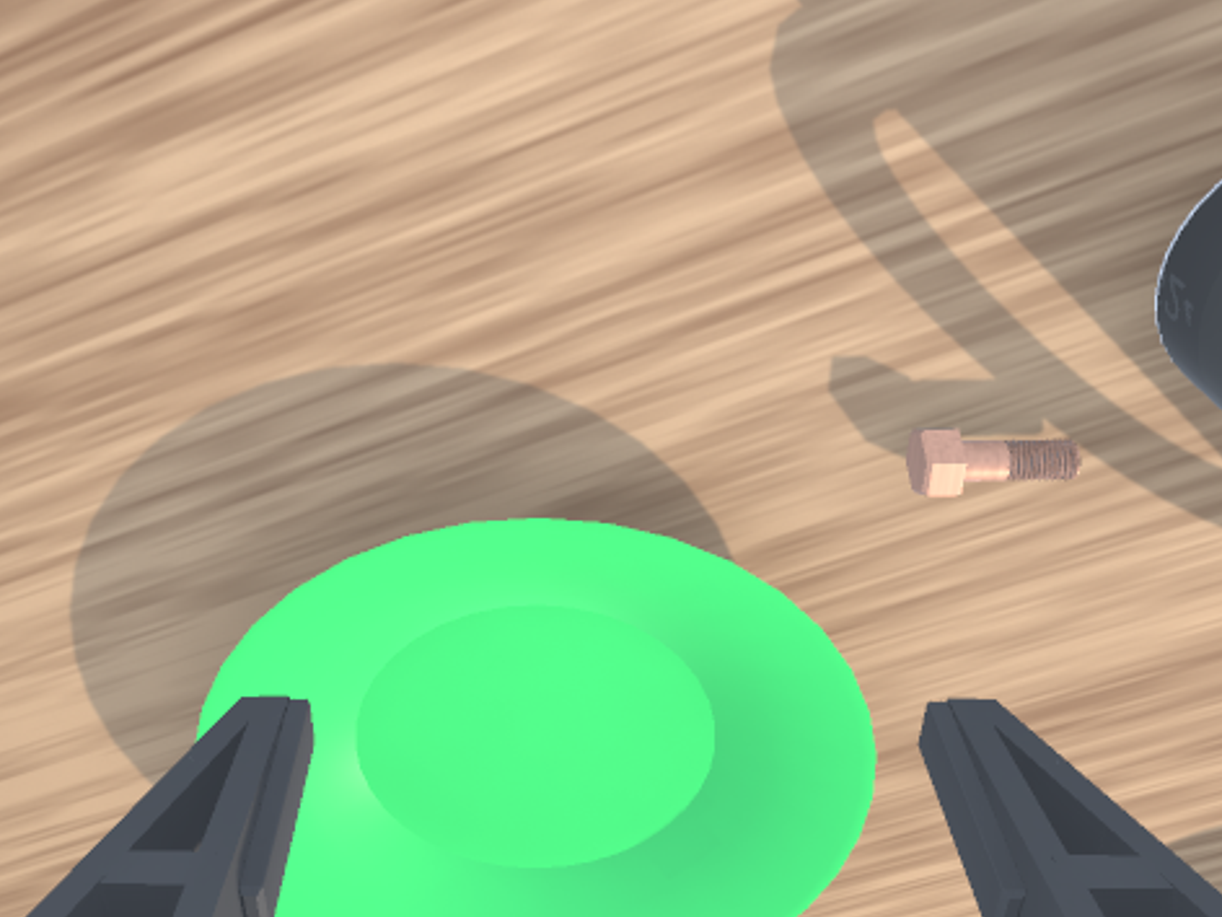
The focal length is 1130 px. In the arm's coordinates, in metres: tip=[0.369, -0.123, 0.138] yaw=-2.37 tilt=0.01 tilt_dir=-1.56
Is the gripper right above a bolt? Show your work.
Bolt: at (982, 459)
Spot straight below the gripper: (573, 220)
Error right in the image ≈ 0.078 m
Error up in the image ≈ -0.045 m
Image right, in the arm's axes = (cos(yaw), sin(yaw)) = (cos(-2.37), sin(-2.37)) = (-0.717, -0.697)
Image up, in the arm's axes = (-sin(yaw), cos(yaw)) = (0.697, -0.717)
Move = error right × image right + error up × image up = 0.078 × (-0.717, -0.697) + (-0.045) × (0.697, -0.717) = (-0.087, -0.022) m
Target = tip + move = (0.369, -0.123) + (-0.087, -0.022) = (0.282, -0.145) m
Length of the move = √((-0.087)² + (-0.022)²) = 0.090 m
Lined up (within 0.02 m)? 0.090 ≥ 0.02, so no
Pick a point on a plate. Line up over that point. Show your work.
Plate: at (555, 757)
Spot straight below the gripper: (573, 220)
Error right in the image ≈ -0.002 m
Error up in the image ≈ -0.128 m
Image right, in the arm's axes = (cos(yaw), sin(yaw)) = (cos(-2.37), sin(-2.37)) = (-0.717, -0.697)
Image up, in the arm's axes = (-sin(yaw), cos(yaw)) = (0.697, -0.717)
Move = error right × image right + error up × image up = -0.002 × (-0.717, -0.697) + (-0.128) × (0.697, -0.717) = (-0.088, 0.093) m
Target = tip + move = (0.369, -0.123) + (-0.088, 0.093) = (0.281, -0.030) m
Length of the move = √((-0.088)² + 0.093²) = 0.128 m
Lined up before moving (within 0.02 m)? 0.128 ≥ 0.02, so no
